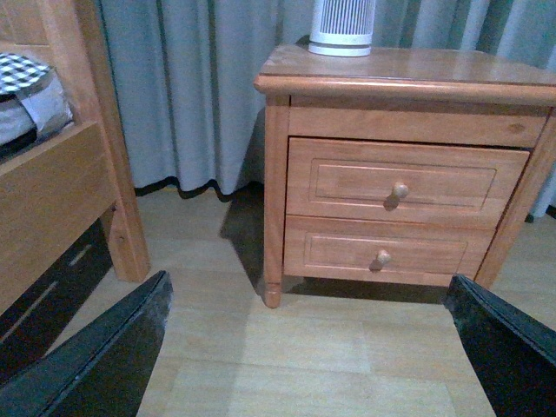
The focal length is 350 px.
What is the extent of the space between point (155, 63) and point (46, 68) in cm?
45.6

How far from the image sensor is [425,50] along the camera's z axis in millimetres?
744

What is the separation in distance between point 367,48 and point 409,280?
44.1cm

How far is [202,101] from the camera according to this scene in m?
0.94

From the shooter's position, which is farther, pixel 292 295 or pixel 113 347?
pixel 292 295

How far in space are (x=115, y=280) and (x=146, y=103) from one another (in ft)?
1.54

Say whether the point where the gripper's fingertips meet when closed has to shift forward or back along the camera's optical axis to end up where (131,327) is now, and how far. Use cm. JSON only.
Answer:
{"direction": "back", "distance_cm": 2.4}

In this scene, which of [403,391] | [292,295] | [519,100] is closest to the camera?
[519,100]

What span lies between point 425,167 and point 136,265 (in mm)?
591

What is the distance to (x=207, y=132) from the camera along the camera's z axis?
3.268 ft

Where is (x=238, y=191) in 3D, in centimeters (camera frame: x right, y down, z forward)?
(-12.9, -7.2, 114.4)

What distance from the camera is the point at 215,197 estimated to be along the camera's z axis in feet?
3.64

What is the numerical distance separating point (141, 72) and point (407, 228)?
74.3 centimetres

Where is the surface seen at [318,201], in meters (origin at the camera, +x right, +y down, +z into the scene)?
(0.067, -0.019, 0.575)

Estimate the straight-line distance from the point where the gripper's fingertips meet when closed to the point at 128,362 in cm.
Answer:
5.0

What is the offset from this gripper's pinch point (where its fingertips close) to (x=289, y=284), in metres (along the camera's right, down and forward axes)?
(0.019, 0.141, 0.694)

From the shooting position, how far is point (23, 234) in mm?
442

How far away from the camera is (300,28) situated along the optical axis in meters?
0.78

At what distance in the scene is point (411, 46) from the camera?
31.27 inches

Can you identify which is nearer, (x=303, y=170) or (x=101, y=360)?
(x=101, y=360)

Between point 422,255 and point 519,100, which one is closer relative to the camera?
point 519,100

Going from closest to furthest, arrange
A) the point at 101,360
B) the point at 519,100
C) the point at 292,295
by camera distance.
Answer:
the point at 101,360 < the point at 519,100 < the point at 292,295

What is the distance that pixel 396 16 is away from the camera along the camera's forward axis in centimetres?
78.8

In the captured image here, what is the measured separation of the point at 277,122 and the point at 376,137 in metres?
0.15

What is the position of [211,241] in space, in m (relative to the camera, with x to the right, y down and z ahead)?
(-0.174, 0.075, 0.916)

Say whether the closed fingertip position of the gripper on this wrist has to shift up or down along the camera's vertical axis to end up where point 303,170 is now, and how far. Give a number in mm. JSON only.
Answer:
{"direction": "up", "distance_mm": 89}

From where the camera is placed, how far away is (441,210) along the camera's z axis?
0.56 metres
